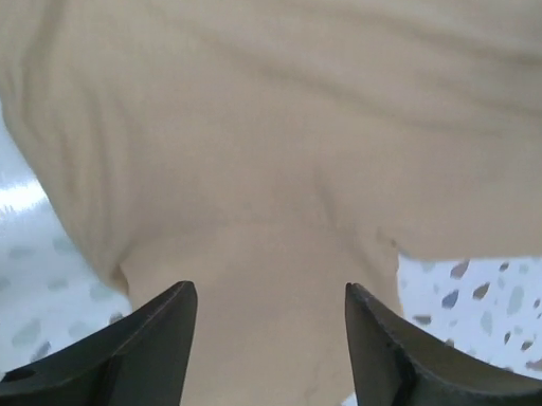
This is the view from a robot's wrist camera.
The sideways correction needed to align the end effector with the tan sleeve at (x=265, y=315) is 1 cm left.
Along where the gripper points, the separation between its tips and the tan sleeve at (x=265, y=315) is 7 cm.
